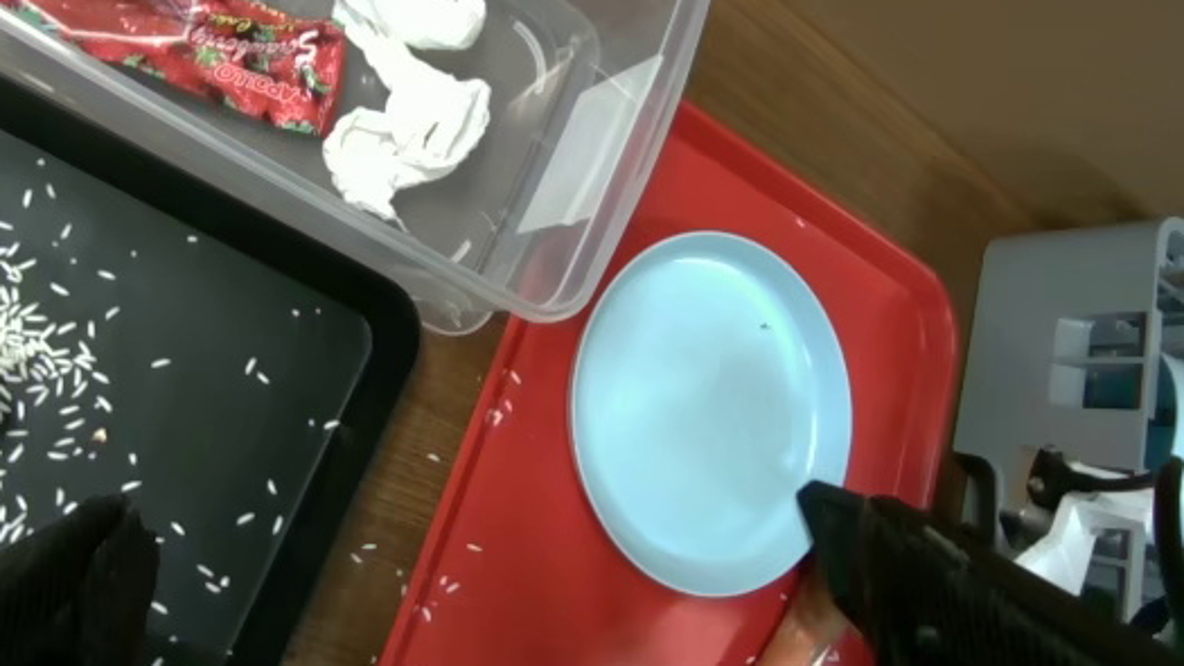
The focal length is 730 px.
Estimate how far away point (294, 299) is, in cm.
31.6
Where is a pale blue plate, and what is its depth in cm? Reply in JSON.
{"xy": [711, 421], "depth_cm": 39.6}
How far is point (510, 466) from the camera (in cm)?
34.7
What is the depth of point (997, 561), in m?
0.073
